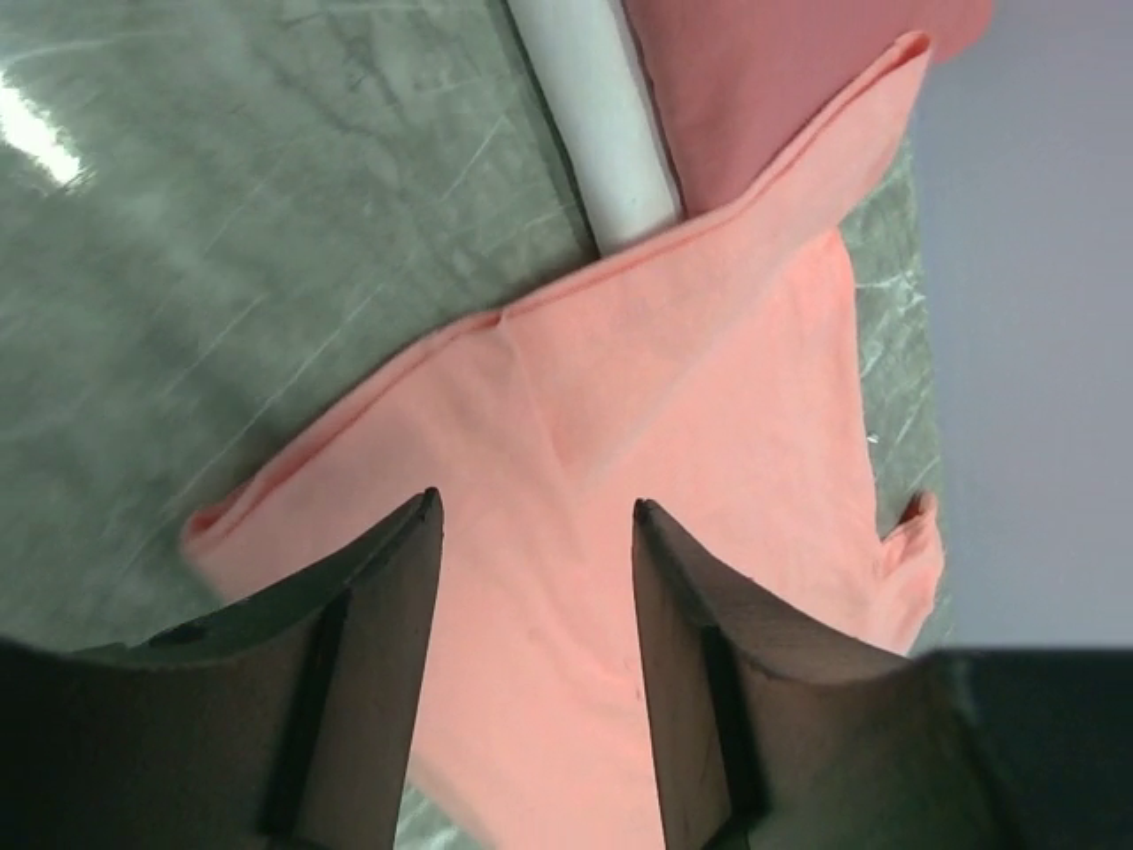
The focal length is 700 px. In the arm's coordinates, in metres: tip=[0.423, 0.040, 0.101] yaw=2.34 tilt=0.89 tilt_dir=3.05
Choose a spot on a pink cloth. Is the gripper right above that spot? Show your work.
Pink cloth: pixel (709, 408)
Spot straight below the gripper: (349, 412)
Error right in the picture ≈ 0.185 m
Error up in the picture ≈ -0.039 m
Picture right, in the arm's axes = (cos(yaw), sin(yaw)) = (cos(2.34), sin(2.34)) = (-0.696, 0.718)
Picture up, in the arm's axes = (-sin(yaw), cos(yaw)) = (-0.718, -0.696)
Move = error right × picture right + error up × picture up = 0.185 × (-0.696, 0.718) + (-0.039) × (-0.718, -0.696) = (-0.101, 0.160) m
Goal = tip + move = (0.423, 0.040) + (-0.101, 0.160) = (0.322, 0.200) m
Distance to move = √((-0.101)² + 0.160²) = 0.189 m
Lined up (within 0.02 m)? 0.189 ≥ 0.02, so no
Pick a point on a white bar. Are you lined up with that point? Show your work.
White bar: pixel (593, 107)
Spot straight below the gripper: (349, 412)
Error right in the picture ≈ 0.077 m
Error up in the picture ≈ 0.088 m
Picture right, in the arm's axes = (cos(yaw), sin(yaw)) = (cos(2.34), sin(2.34)) = (-0.696, 0.718)
Picture up, in the arm's axes = (-sin(yaw), cos(yaw)) = (-0.718, -0.696)
Move = error right × picture right + error up × picture up = 0.077 × (-0.696, 0.718) + 0.088 × (-0.718, -0.696) = (-0.117, -0.006) m
Goal = tip + move = (0.423, 0.040) + (-0.117, -0.006) = (0.306, 0.034) m
Distance to move = √((-0.117)² + (-0.006)²) = 0.117 m
Lined up (within 0.02 m)? 0.117 ≥ 0.02, so no
